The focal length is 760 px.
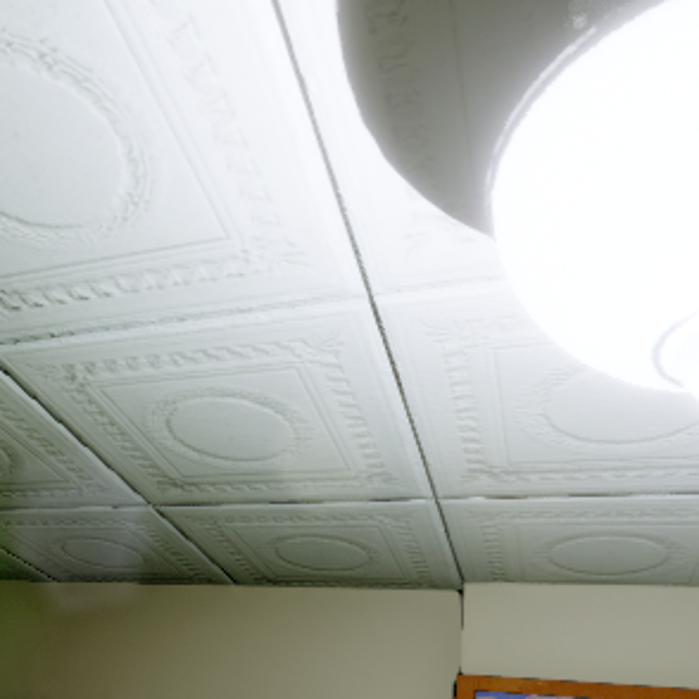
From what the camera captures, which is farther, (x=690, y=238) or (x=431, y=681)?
(x=431, y=681)

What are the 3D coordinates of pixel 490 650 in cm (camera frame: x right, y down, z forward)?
(53, 114, 285)

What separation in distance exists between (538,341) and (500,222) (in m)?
0.84

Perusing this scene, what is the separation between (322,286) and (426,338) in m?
0.28

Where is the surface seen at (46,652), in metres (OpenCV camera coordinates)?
(-1.47, 1.47, 3.34)

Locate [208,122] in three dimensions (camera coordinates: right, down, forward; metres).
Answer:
(-0.24, -0.35, 1.28)

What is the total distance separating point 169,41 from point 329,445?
48.6 inches

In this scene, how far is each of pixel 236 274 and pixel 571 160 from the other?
890mm

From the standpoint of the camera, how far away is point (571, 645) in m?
2.81

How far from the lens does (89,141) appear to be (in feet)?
4.30

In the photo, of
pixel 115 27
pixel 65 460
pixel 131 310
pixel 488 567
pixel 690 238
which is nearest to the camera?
pixel 690 238

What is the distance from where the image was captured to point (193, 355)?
71.6 inches

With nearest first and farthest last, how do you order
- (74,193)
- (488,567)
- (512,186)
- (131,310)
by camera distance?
(512,186) < (74,193) < (131,310) < (488,567)

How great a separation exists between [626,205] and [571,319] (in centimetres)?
14

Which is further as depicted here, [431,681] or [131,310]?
[431,681]

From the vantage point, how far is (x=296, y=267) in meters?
1.55

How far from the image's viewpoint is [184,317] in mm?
1697

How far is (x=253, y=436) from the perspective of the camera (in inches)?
84.0

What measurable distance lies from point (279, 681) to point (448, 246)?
2263mm

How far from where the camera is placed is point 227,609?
3281mm

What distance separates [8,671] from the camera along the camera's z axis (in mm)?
3322

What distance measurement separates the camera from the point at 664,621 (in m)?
2.80

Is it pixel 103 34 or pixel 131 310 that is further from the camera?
pixel 131 310
